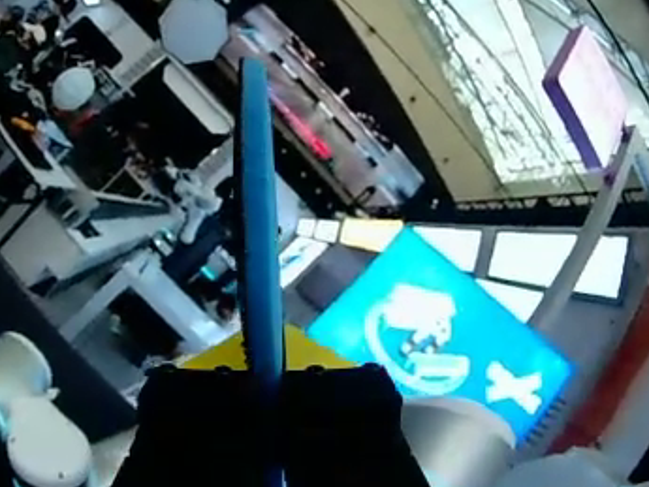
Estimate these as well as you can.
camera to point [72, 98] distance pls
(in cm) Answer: It's roughly 371 cm from the lens.
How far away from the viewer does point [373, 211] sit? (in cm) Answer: Its depth is about 709 cm.
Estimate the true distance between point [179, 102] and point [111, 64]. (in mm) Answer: Straight line: 1382 mm.
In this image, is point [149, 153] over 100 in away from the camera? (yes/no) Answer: Yes
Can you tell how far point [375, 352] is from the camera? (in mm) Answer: Estimated at 1589 mm.
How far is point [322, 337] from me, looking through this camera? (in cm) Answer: Roughly 164 cm from the viewpoint.
